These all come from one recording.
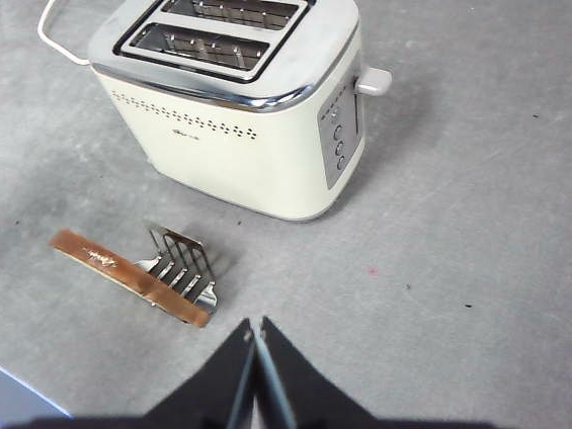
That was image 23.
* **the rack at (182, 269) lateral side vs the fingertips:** Left.
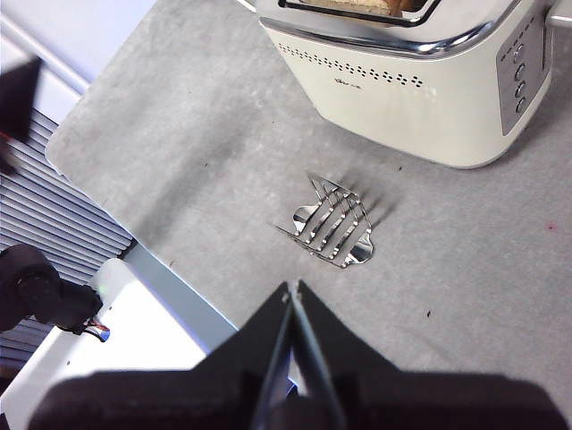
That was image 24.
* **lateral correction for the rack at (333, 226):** Right.
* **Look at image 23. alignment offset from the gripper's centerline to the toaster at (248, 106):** 6 mm left, then 41 mm up.
